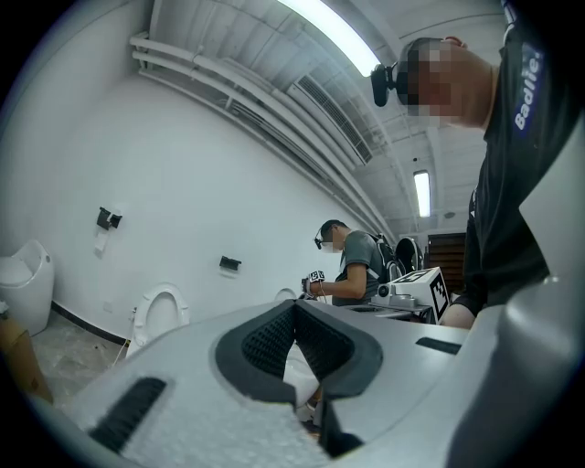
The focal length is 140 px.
How far is the spot at (212, 154) away from the spot at (304, 197), in feet? Digits only. Answer: 4.1
how far away is the spot at (302, 155) from the spot at (324, 195)
(Unit: feet) Digits only. Answer: 2.4
Give the depth of the spot at (212, 154) relative to the camera. (Unit: feet) Digits only. Answer: 3.8
Looking at this photo, what's the depth of the spot at (304, 197), in feet? Digits only. Answer: 6.3
Could you estimate how far the spot at (324, 195) is from the camera, in feet? Digits only. Answer: 7.2
Which is nearer in depth, the spot at (302, 155) or the spot at (245, 108)? Answer: spot at (245, 108)
